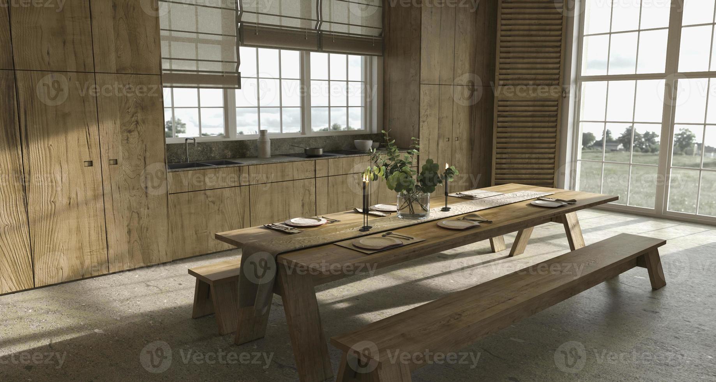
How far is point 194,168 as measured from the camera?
456 cm

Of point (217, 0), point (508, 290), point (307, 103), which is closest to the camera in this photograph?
point (508, 290)

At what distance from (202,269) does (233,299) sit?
0.90 ft

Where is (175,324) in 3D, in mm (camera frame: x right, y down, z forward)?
(-1152, 842, 3311)

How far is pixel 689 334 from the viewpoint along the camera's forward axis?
3.13 m

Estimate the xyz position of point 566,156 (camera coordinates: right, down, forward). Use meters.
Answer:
(2.72, -0.44, 6.82)

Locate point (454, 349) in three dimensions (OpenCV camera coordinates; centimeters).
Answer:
(43, 70, 233)

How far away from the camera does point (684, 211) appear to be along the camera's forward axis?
616 cm

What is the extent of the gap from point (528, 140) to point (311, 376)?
5.09 m

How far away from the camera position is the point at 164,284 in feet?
13.3

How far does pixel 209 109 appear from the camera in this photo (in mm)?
5234

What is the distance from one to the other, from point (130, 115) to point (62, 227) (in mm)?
1001

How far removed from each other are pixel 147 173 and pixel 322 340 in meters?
2.44

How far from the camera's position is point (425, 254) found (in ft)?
9.36

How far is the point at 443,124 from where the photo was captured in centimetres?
650

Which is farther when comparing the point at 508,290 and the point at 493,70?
the point at 493,70

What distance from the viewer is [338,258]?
252cm

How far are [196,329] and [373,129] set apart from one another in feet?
12.9

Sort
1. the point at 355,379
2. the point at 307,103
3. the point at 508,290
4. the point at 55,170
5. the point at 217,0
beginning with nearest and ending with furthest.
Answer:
the point at 355,379 → the point at 508,290 → the point at 55,170 → the point at 217,0 → the point at 307,103

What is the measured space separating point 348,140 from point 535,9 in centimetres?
286

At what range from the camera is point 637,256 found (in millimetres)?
3656

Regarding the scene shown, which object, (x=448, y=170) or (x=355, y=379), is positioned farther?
(x=448, y=170)

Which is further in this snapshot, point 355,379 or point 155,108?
point 155,108
